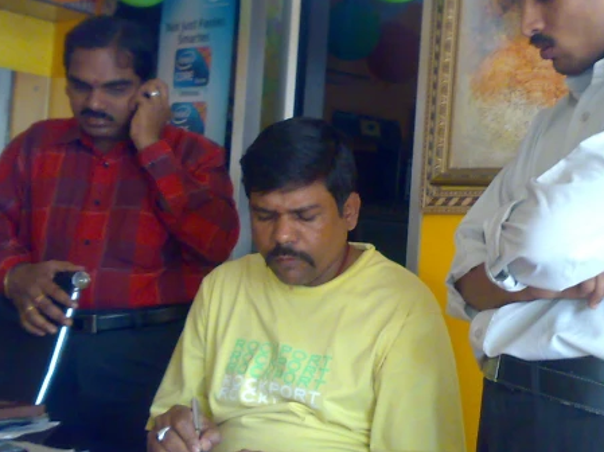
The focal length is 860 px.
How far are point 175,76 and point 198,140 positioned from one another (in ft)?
3.27

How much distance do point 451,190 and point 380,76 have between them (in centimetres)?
82

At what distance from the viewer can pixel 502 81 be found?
2.12 metres

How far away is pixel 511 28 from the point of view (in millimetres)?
2114

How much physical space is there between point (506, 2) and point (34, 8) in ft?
6.50

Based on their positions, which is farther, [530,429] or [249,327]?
[249,327]

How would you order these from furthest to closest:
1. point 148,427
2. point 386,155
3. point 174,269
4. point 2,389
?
1. point 386,155
2. point 174,269
3. point 2,389
4. point 148,427

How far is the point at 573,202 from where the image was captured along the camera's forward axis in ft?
3.24

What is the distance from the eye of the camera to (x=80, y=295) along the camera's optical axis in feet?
7.18

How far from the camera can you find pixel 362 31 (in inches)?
116

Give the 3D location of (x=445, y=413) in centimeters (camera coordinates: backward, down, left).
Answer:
(-147, 33, -25)

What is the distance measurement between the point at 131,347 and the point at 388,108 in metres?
1.21

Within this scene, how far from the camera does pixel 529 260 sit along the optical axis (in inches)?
39.9

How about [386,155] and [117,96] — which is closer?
[117,96]

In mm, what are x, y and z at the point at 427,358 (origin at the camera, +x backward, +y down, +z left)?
(-1522, 237, -224)

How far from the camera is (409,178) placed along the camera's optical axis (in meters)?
2.58

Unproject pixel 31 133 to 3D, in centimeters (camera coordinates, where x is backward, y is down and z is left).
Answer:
(-247, -26, 76)

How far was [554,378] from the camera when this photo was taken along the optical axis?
1120 millimetres

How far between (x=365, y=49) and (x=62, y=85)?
132cm

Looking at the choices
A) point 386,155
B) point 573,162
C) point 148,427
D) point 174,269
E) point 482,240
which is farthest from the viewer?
point 386,155

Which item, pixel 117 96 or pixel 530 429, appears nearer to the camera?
pixel 530 429

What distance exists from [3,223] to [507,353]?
1618 mm

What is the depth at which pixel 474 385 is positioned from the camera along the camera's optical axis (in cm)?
212
